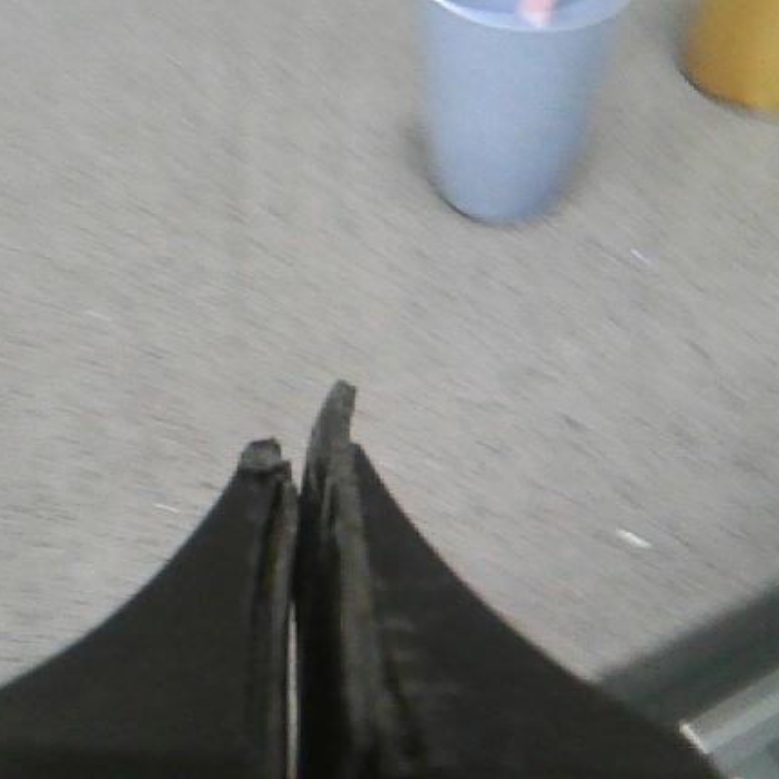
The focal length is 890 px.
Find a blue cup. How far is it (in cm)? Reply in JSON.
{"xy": [511, 86], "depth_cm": 34.4}
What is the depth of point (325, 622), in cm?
9.0
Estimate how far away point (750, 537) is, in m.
0.30
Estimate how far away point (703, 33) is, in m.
0.45
